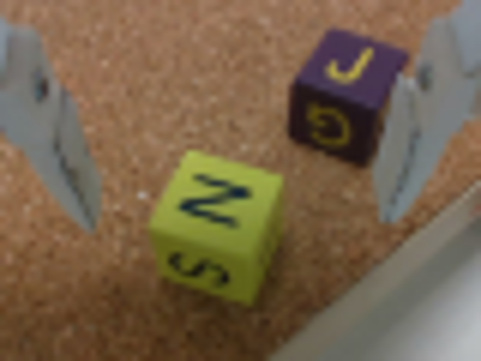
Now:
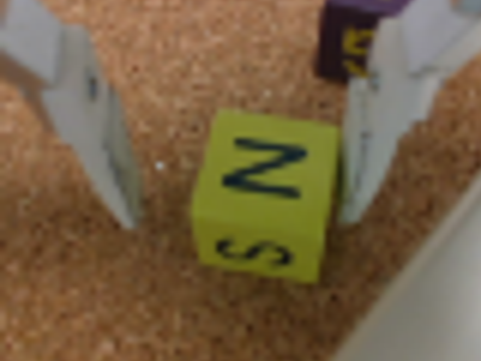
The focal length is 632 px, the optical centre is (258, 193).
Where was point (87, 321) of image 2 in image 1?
[57, 309]
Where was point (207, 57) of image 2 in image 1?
[201, 113]
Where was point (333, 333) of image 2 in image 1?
[257, 349]
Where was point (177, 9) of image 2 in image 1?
[185, 71]
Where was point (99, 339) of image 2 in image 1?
[63, 325]
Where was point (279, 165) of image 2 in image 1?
[228, 200]
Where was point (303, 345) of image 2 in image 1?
[230, 355]
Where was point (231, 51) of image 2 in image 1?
[222, 110]
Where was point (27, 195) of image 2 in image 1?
[31, 203]
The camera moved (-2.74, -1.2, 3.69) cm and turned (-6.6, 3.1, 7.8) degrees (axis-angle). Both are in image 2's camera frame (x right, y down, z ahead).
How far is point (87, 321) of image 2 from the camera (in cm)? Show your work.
Match in image 1: (57, 309)
Lens distortion: small
Without the rotation = (57, 309) rotated by (6.6, -3.1, -7.8) degrees = (35, 265)
Shift in y = 265 − 321 = -56 px
Pixels from centre = 265 − 193 = 72 px
Depth = (focal length × move down − pixels from centre × move ahead) / shift = (632 × (-1.2) − 72 × 3.69) / (-56) = (-758.4 − 265.68) / (-56) = -1024.08 / (-56) = 18.3 cm
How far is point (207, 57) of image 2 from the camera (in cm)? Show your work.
Match in image 1: (201, 113)
Lens distortion: small
Without the rotation = (201, 113) rotated by (6.6, -3.1, -7.8) degrees = (149, 48)
Shift in x = 149 − 207 = -58 px
Pixels from centre = 149 − 258 = -109 px
Depth = (focal length × move right − pixels from centre × move ahead) / shift = (632 × (-2.74) − (-109) × 3.69) / (-58) = (-1731.68 − (-402.21)) / (-58) = -1329.47 / (-58) = 22.9 cm
